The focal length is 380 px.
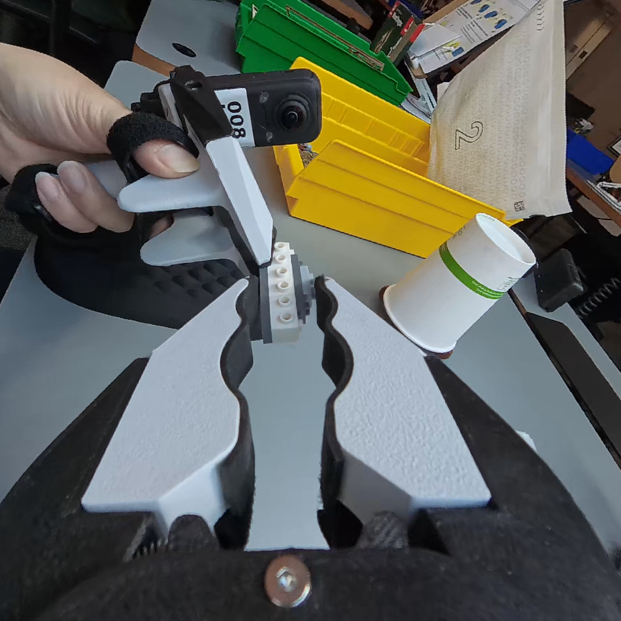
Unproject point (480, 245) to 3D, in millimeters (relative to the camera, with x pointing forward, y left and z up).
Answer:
(317, -135, 51)

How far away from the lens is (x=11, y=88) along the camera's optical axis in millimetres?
177

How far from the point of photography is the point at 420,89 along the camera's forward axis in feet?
3.487

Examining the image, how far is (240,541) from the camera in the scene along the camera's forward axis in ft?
0.654

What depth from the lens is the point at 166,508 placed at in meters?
0.062

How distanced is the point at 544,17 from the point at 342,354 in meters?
0.550

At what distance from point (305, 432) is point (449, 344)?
18.3 cm

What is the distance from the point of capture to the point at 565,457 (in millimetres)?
395

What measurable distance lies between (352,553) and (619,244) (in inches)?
84.62

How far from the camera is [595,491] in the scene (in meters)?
0.381

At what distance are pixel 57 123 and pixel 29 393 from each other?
0.138 m

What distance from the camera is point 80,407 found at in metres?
0.205

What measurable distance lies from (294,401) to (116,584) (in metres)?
0.231

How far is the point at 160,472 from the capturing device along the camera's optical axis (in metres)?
0.066

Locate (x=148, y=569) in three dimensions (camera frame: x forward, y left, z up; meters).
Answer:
(0.050, 0.022, -0.035)

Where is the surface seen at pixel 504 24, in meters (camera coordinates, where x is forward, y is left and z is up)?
(0.878, -0.425, 0.630)

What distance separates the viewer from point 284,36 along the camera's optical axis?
0.584 m
